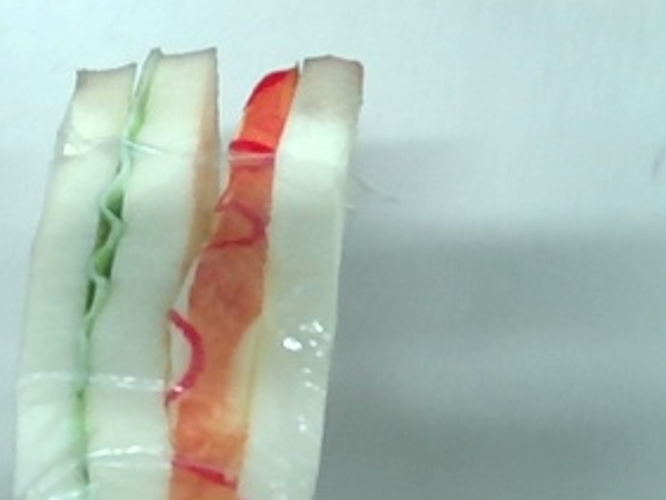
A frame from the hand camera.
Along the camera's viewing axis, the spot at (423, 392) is 28 cm out.
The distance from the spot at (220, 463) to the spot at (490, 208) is 17 cm.
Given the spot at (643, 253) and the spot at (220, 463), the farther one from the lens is the spot at (643, 253).
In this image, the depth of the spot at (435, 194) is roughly 27 cm.
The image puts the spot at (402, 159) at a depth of 27 cm.
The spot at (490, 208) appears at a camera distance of 27 cm.
